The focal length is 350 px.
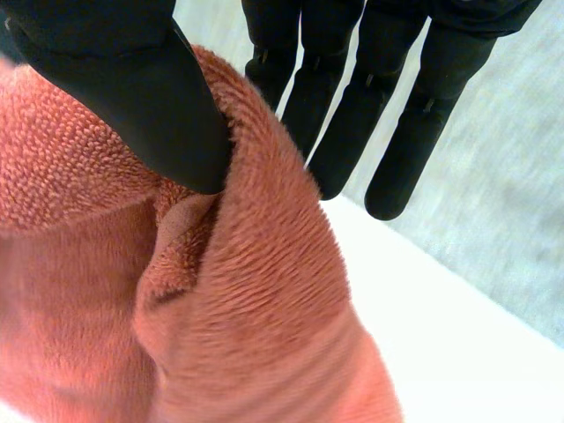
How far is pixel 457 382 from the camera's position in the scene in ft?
1.077

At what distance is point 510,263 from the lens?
52.2cm

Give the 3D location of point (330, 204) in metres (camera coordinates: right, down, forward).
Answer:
(0.086, -0.006, 0.579)

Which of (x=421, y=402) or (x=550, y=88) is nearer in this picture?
(x=421, y=402)

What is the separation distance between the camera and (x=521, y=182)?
498 mm

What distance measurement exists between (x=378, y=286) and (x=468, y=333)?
0.126 meters

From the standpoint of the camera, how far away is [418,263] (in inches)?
21.09

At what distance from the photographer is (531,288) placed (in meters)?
0.513

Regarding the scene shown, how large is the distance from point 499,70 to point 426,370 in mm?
425

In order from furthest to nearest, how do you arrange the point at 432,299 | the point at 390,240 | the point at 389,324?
1. the point at 390,240
2. the point at 432,299
3. the point at 389,324

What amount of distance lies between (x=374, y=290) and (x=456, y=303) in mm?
155

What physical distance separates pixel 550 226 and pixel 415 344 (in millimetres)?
304

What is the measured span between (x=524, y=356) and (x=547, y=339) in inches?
4.63

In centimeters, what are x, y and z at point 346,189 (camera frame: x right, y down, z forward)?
(12.5, -3.6, 64.2)

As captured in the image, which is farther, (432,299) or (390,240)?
(390,240)

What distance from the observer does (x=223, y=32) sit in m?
0.735

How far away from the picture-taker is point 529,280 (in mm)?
512

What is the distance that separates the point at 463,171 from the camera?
21.11 inches

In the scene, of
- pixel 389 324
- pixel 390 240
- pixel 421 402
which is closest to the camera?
pixel 421 402

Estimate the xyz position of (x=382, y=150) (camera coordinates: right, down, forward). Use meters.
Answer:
(0.178, -0.101, 0.598)

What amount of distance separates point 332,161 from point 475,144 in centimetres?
47.7

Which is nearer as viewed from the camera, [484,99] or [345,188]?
[484,99]

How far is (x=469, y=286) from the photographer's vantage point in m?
0.553
